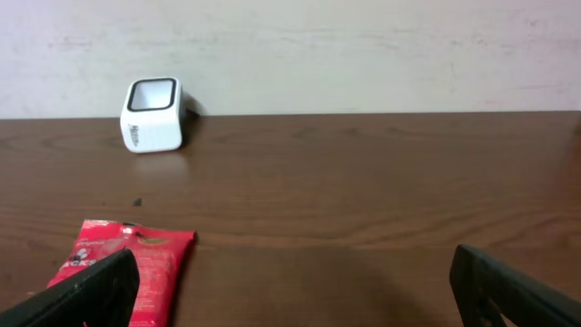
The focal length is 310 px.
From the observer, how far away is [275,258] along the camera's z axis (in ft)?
1.01

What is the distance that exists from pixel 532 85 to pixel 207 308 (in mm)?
665

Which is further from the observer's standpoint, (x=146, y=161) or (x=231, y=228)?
(x=146, y=161)

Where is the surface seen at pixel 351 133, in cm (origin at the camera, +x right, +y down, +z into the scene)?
(10.5, -5.2, 53.5)

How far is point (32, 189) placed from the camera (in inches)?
16.39

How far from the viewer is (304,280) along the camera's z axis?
0.28 m

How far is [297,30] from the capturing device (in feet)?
1.75

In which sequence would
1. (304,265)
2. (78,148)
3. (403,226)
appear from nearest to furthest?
1. (304,265)
2. (403,226)
3. (78,148)

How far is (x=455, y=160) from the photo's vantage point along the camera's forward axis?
454 millimetres

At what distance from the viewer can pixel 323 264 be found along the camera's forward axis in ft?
0.98

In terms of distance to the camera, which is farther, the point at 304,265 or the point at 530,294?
the point at 304,265

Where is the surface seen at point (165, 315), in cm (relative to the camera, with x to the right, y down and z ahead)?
(-9.5, 11.6, 23.6)

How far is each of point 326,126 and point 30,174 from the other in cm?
46.6

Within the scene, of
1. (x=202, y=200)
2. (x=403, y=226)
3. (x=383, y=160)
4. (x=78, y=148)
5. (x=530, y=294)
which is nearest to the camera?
(x=530, y=294)

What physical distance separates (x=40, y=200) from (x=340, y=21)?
51.5 cm

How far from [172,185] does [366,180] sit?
0.26 meters

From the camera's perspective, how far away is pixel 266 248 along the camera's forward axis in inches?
12.56

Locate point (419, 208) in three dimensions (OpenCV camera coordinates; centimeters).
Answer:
(15.1, 5.2, 36.6)

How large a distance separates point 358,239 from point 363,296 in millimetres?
67

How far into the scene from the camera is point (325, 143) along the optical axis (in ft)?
1.66

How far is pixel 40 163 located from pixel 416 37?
64.6 centimetres

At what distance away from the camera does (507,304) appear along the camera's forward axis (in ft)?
0.24

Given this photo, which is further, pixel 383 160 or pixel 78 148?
pixel 78 148
